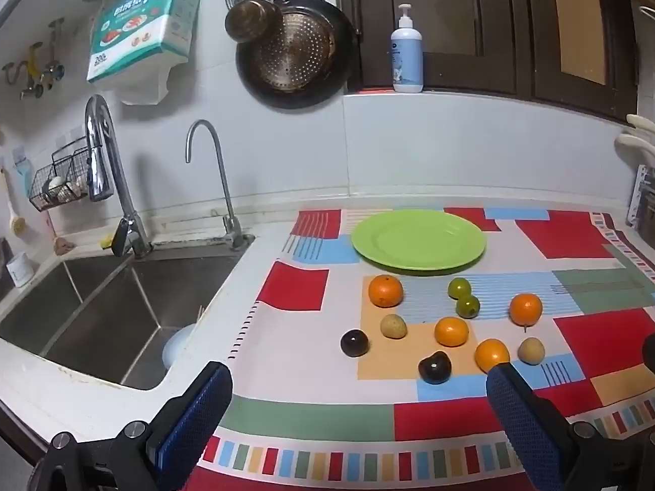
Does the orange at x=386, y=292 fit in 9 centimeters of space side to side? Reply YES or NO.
YES
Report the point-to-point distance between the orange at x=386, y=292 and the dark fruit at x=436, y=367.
12.1 centimeters
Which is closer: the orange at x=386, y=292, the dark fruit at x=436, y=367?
The dark fruit
